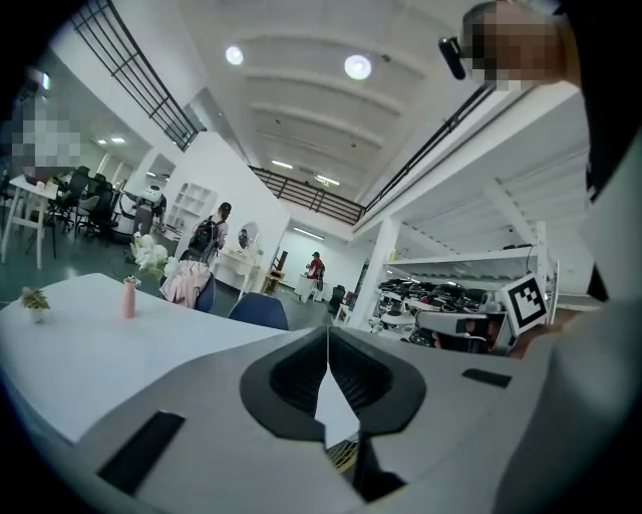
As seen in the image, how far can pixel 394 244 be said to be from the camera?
2.301 meters

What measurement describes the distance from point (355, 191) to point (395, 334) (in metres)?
7.560

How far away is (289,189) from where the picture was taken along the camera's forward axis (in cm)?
478.1

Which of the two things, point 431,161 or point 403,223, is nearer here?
point 431,161

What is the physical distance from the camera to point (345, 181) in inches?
292.58

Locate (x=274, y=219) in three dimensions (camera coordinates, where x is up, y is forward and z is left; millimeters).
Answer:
(753, 3092, 1044)

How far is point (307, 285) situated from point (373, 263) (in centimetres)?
270.7

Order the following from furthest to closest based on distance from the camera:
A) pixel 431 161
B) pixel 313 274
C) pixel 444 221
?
1. pixel 313 274
2. pixel 444 221
3. pixel 431 161

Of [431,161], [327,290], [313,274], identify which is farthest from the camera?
[327,290]

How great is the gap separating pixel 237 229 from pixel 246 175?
4.325 feet

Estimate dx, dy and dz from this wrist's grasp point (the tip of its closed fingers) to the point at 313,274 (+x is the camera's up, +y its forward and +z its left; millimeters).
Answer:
(-524, 4248, 299)

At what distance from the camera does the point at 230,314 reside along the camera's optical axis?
832 millimetres

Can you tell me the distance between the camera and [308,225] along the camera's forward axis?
4.692 meters

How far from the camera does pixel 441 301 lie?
36.03 inches

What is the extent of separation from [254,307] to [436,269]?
1745 mm

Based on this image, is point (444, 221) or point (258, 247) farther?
point (258, 247)

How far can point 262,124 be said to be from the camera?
507.4 centimetres

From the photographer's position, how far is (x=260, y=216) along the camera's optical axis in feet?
10.033

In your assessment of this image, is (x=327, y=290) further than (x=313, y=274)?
Yes

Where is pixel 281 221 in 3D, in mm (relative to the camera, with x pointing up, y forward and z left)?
(708, 3106, 892)

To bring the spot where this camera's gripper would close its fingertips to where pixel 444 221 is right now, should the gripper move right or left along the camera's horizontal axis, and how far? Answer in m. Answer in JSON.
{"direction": "right", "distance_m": 2.080}

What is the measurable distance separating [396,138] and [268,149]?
599.1 centimetres

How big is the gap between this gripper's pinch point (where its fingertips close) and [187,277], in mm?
1205

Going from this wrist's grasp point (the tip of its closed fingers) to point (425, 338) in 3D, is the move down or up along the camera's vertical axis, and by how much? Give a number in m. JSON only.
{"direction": "down", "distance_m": 0.631}

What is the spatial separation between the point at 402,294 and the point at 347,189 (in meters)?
7.489

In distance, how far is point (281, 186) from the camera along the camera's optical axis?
15.660ft

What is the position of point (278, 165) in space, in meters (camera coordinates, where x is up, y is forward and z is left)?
(4.853, 7.333, 2.440)
